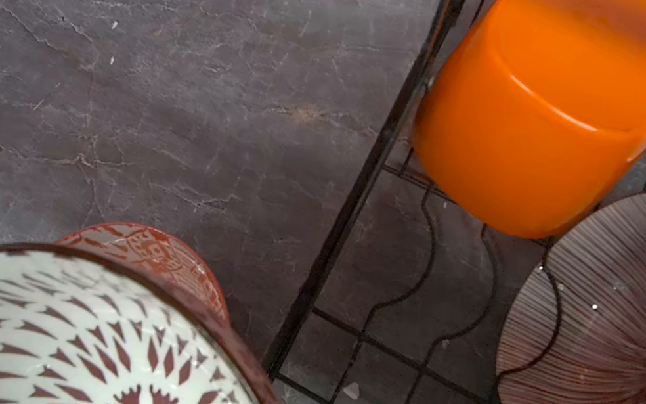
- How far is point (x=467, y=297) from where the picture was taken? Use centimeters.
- approximately 26.3cm
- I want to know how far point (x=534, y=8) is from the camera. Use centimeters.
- approximately 20.9cm
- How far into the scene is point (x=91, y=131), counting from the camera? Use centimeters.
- approximately 29.4cm
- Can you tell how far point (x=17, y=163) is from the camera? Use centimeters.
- approximately 28.2cm
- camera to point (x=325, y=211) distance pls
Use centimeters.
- approximately 28.0cm
